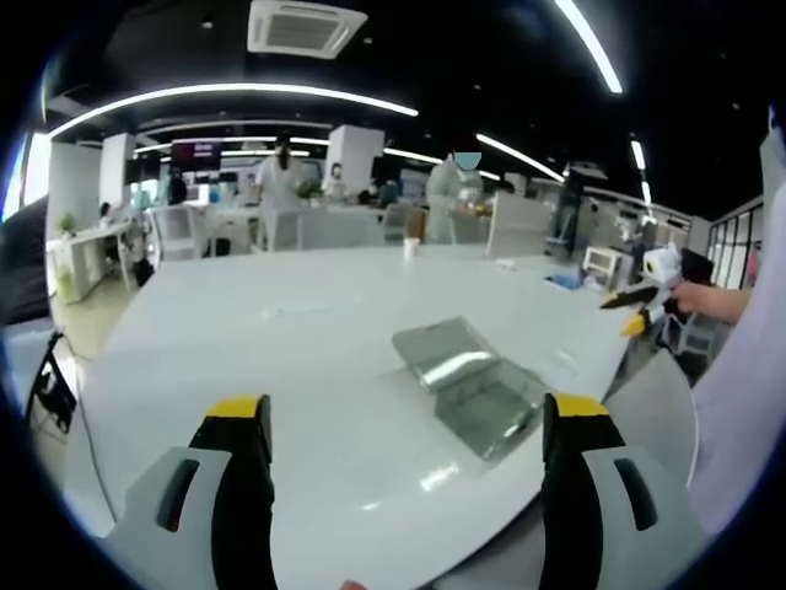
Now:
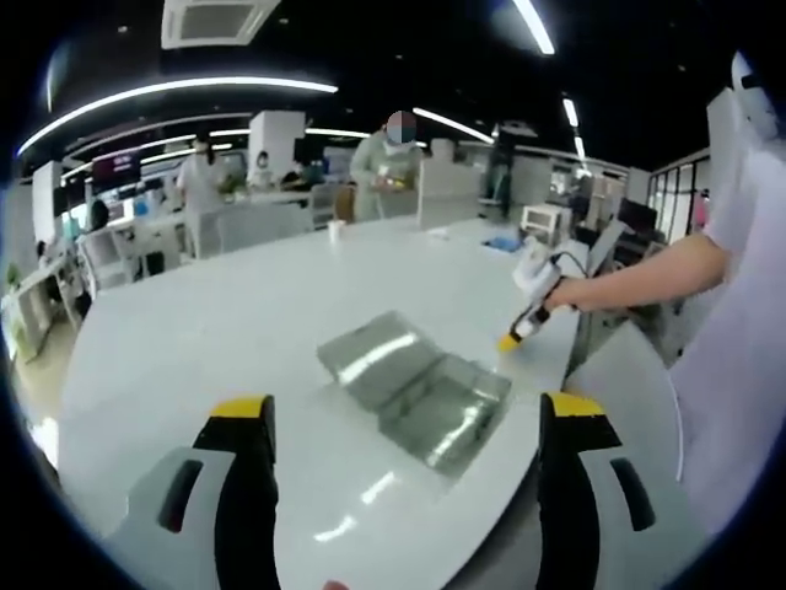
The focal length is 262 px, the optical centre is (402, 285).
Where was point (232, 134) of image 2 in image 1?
[311, 143]
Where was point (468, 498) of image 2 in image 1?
[502, 485]
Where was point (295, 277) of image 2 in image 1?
[370, 281]
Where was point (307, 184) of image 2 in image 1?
[382, 203]
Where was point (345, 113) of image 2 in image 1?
[424, 138]
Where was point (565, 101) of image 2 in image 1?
[633, 143]
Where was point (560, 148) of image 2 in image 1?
[628, 192]
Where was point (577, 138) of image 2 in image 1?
[644, 182]
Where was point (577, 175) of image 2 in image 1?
[642, 221]
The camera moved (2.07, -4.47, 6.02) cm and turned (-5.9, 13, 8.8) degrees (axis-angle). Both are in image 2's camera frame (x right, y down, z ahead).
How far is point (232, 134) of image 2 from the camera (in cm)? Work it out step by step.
Match in image 1: (311, 143)
Lens distortion: too large to triangulate
Depth ≈ 426.2 cm
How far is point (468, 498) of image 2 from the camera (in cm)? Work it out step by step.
Match in image 1: (502, 485)
Lens distortion: too large to triangulate
Depth ≈ 21.8 cm
